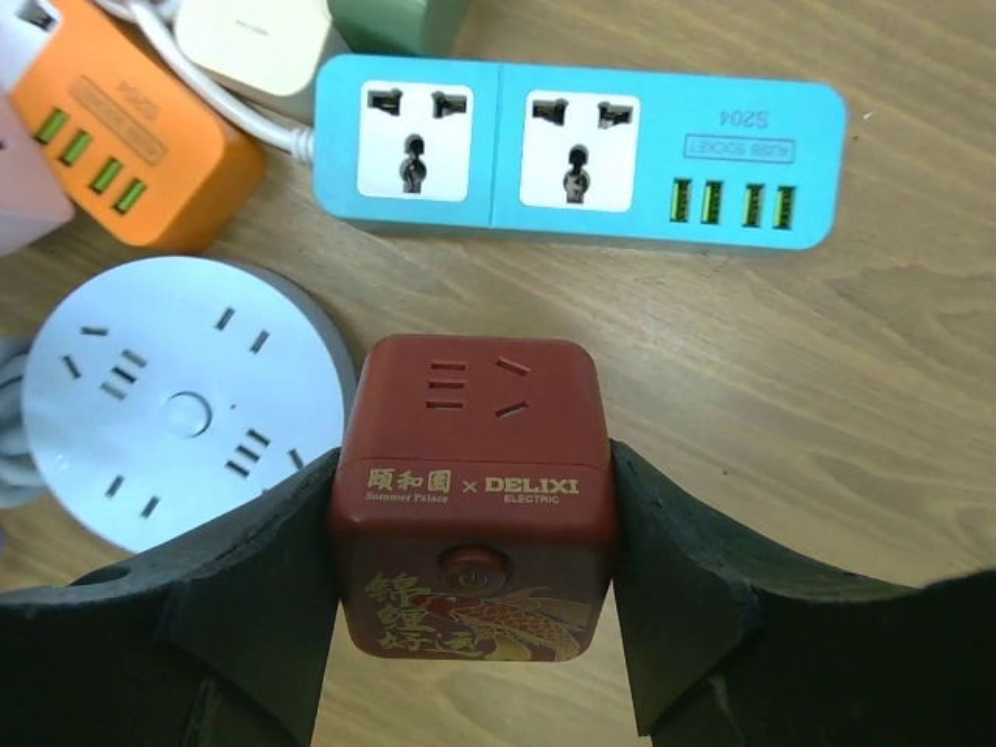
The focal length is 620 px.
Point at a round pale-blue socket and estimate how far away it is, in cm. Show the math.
Position in the image: (179, 408)
Edges: (33, 455), (327, 316)
Size in the image = √((327 − 33)² + (455 − 316)²) = 325 px
True size ≈ 10.4 cm
Depth = focal length × true size / size in the image = 620 × 10.4 / 325 = 19.8 cm
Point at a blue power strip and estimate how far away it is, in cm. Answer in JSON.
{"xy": [578, 148], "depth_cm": 18.4}
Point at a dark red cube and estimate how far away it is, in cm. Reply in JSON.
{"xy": [467, 497], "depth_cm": 11.2}
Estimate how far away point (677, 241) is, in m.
0.188
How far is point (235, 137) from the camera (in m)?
0.192
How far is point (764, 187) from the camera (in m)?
0.182
